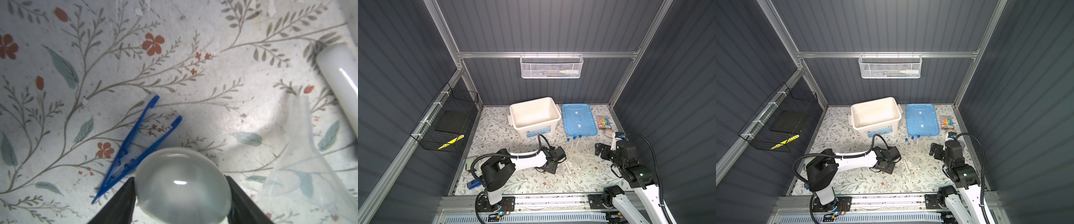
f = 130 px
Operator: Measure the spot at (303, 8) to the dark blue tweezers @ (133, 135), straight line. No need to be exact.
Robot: 5 inches.
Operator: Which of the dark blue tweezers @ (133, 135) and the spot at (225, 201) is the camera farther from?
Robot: The dark blue tweezers @ (133, 135).
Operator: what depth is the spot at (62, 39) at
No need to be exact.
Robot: 3 inches.
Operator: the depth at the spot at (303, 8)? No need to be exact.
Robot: 3 inches.
